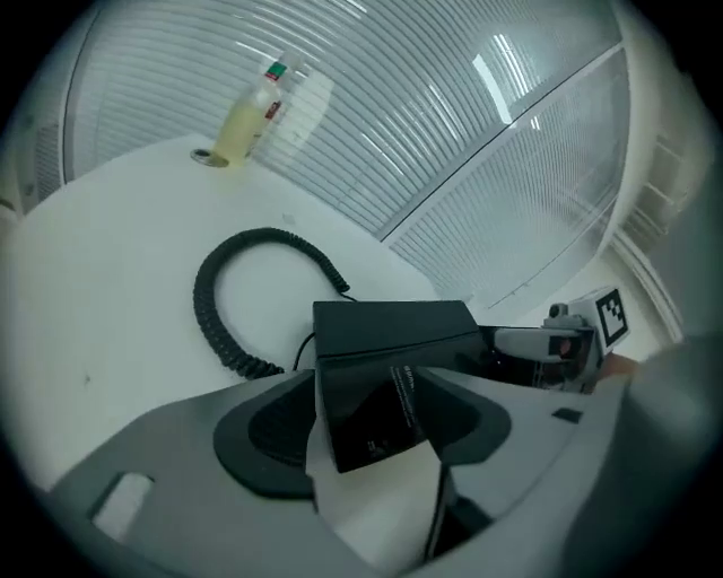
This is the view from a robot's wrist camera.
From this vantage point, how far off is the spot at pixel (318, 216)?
11.8 in
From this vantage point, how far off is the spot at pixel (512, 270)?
31.4 in
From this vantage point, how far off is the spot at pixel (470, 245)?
23.7 in
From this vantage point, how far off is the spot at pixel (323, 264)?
8.0 in
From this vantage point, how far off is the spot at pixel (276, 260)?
6.6 in
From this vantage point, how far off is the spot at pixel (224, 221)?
5.6 in
